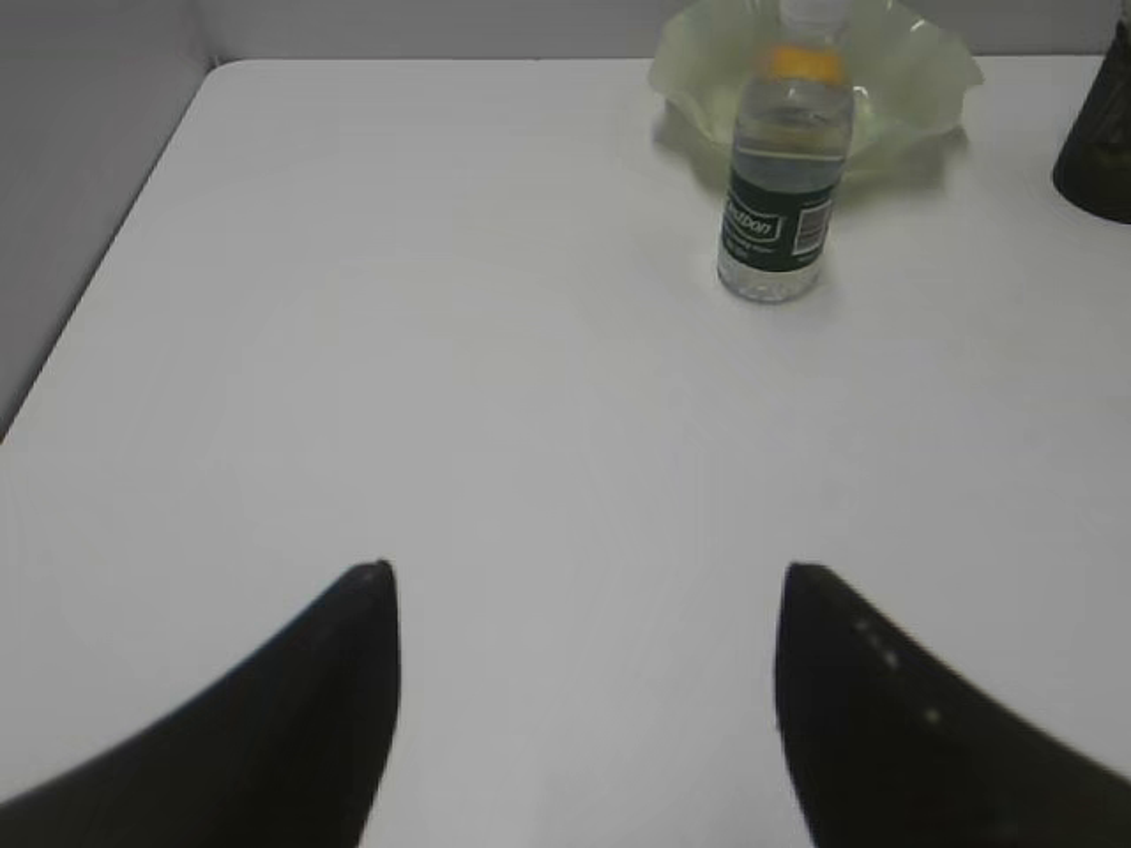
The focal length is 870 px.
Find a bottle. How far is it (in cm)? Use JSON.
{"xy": [796, 106], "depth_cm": 42.0}
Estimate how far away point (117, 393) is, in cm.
45.9
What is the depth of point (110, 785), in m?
0.069
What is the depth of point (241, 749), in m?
0.074
